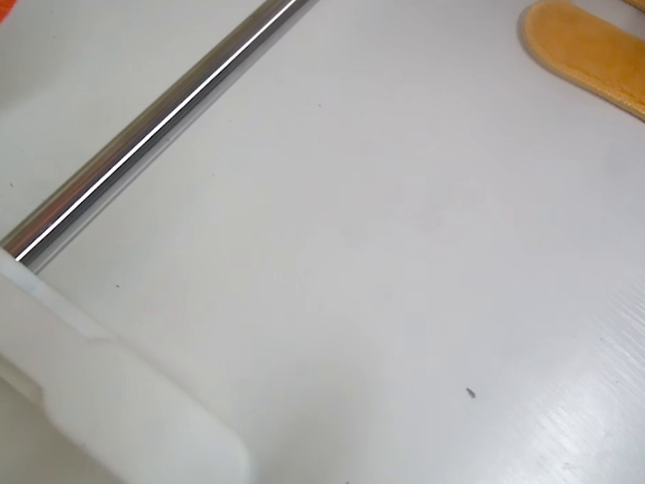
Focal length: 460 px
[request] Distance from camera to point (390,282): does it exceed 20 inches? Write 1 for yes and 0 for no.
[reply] 0
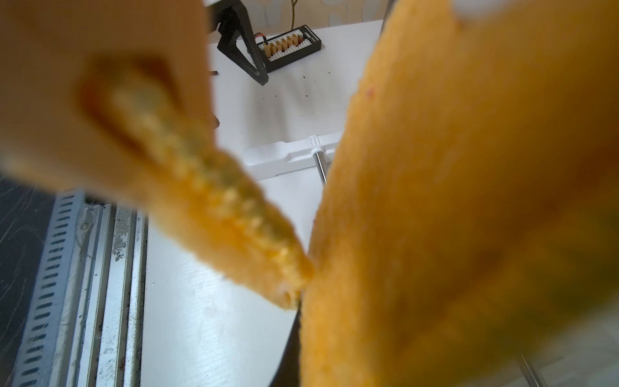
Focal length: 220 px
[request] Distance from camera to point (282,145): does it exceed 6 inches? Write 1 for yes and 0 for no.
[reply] 1
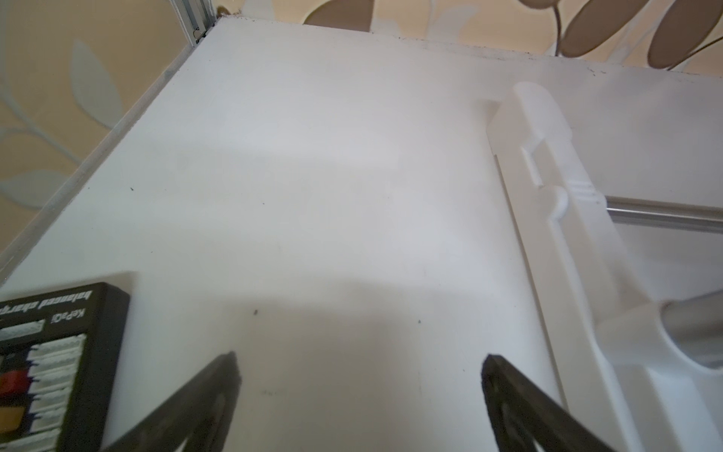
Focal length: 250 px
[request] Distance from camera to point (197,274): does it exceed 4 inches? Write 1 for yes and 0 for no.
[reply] 1
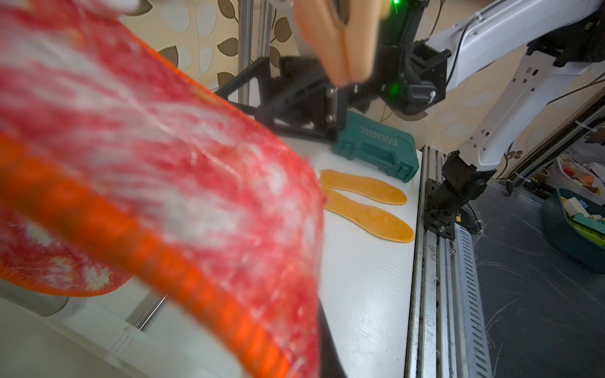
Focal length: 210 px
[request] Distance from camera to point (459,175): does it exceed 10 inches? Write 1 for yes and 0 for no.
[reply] 1
